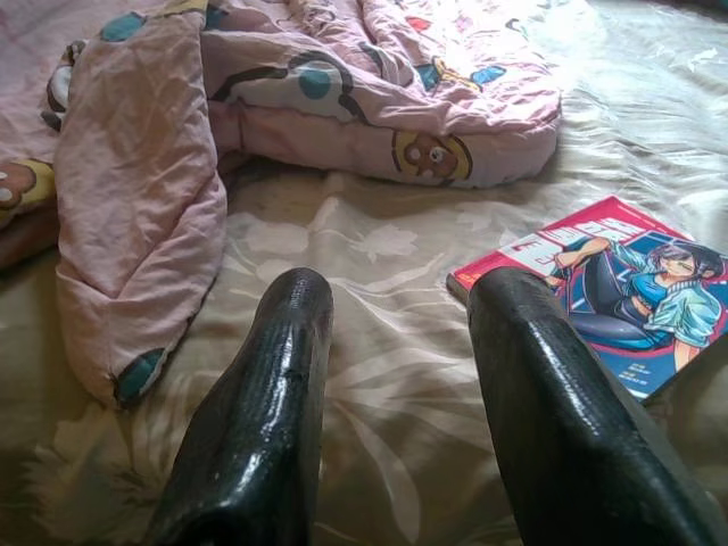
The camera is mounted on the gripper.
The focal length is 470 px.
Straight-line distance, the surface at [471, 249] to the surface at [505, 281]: 30.7 cm.
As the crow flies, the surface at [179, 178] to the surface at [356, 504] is 26.1 cm.
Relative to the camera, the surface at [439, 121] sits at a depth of 43.0 cm.
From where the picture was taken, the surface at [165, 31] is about 35.4 cm away.
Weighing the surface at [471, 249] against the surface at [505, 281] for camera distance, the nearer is the surface at [505, 281].
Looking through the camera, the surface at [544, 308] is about 7.9 cm away.
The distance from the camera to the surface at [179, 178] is 33.7 cm.
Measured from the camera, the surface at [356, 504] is 29.7 cm away.
